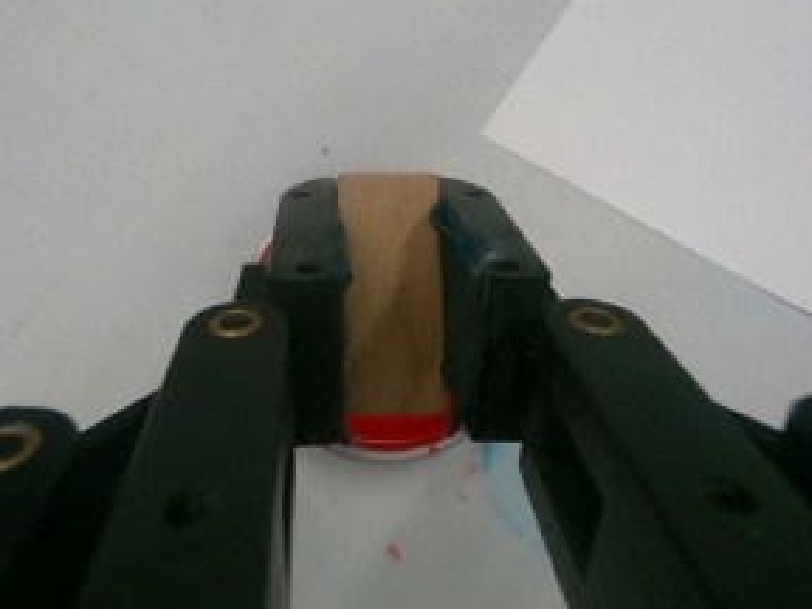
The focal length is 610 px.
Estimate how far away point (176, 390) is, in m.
0.07
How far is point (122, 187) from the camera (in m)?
0.20
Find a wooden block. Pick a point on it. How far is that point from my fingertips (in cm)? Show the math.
Where the fingertips would meet: at (377, 244), depth ≈ 10.8 cm
Wooden block: at (393, 294), depth ≈ 10.0 cm
Ahead = object depth - fingertip depth = 10.0 - 10.8 = -0.8 cm
Right of the fingertips ≈ 0.2 cm
Down from the fingertips ≈ 0.8 cm
Straight-line distance = √(ahead² + right² + down²) = √((-0.8)² + 0.2² + 0.8²) = 1.1 cm
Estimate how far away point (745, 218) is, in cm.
17.9
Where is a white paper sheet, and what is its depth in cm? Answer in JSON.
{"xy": [726, 100], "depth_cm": 19.1}
